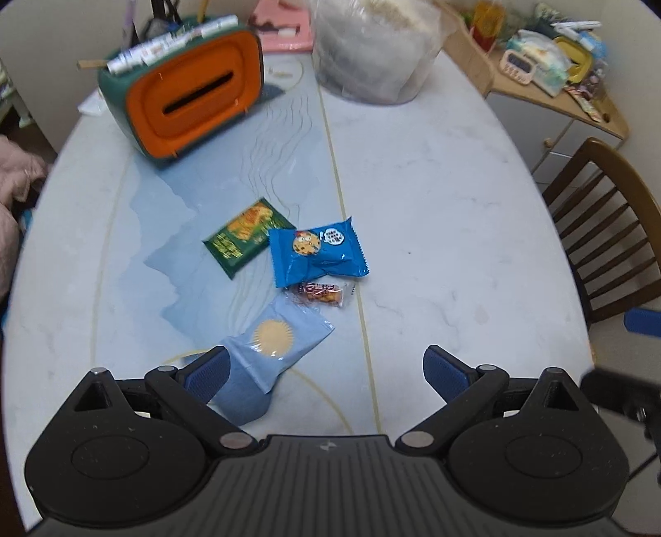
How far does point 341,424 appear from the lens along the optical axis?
25.7 centimetres

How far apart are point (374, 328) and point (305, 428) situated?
0.377 feet

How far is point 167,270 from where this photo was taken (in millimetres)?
300

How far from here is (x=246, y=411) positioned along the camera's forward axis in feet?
0.835

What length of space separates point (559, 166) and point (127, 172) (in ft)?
3.291

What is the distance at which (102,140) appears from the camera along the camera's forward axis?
0.373 meters

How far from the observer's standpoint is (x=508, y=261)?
13.16 inches

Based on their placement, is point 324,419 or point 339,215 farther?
point 339,215

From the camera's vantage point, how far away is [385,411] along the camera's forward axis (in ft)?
0.864

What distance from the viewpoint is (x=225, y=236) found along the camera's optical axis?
0.306 m

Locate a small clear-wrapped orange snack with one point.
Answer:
(321, 292)

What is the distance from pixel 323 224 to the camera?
33.4 cm

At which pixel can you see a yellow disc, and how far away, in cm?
(276, 342), 26.6 cm

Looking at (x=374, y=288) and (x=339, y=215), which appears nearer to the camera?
(x=374, y=288)

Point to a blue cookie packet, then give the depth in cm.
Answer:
(317, 253), 28.0 cm

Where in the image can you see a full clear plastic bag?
(372, 50)

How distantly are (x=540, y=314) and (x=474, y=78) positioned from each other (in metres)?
0.482

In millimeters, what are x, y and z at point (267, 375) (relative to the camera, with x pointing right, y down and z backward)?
(-53, 87, -258)

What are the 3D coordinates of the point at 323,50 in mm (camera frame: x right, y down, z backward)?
(-6, -332, -369)

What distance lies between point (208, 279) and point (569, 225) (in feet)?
3.091

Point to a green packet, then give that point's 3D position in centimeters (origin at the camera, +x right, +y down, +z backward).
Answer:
[247,236], at (-8.2, -4.0, -30.7)

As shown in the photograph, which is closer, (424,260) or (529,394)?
(529,394)
